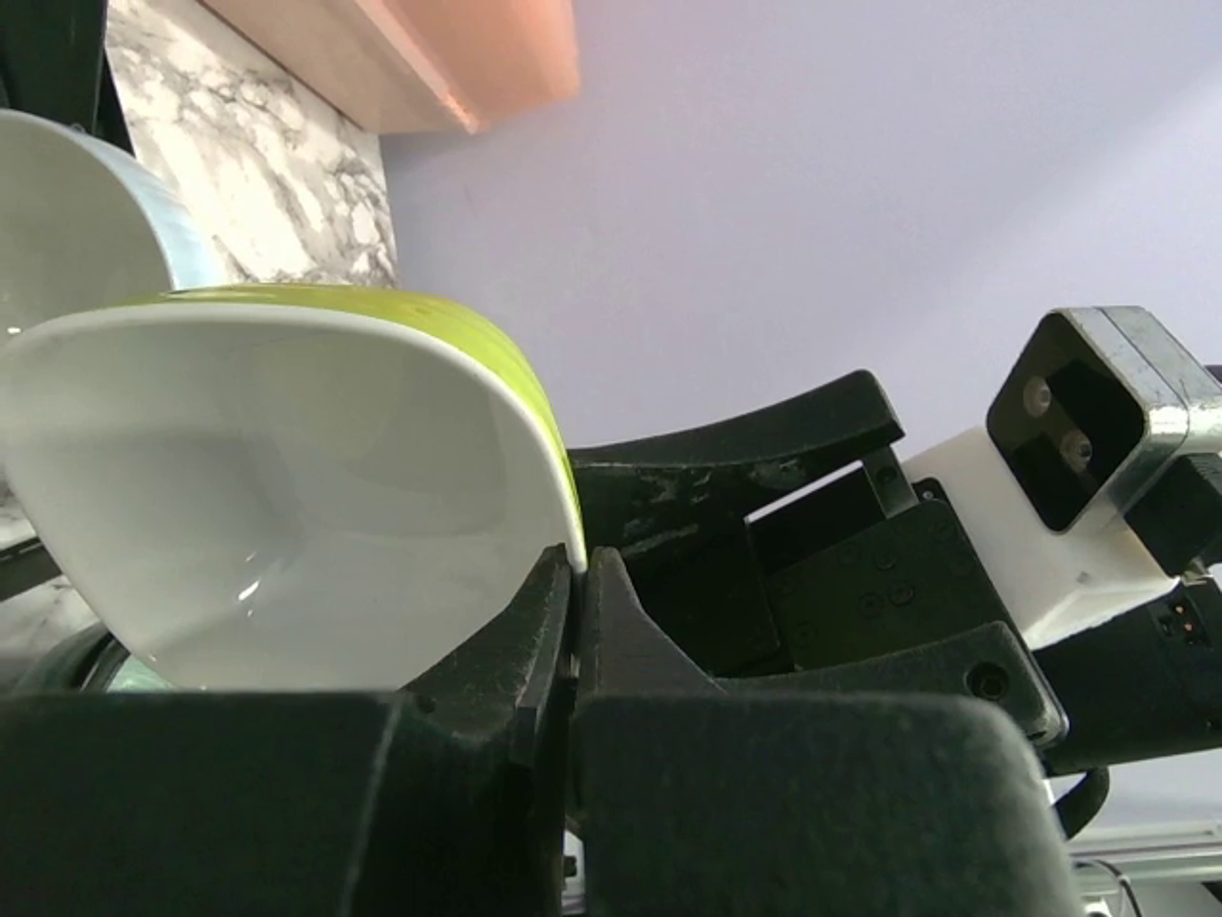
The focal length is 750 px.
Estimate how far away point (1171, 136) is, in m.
0.69
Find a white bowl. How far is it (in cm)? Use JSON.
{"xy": [291, 497], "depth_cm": 17.3}
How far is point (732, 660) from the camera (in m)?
0.20
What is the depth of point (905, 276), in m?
0.74
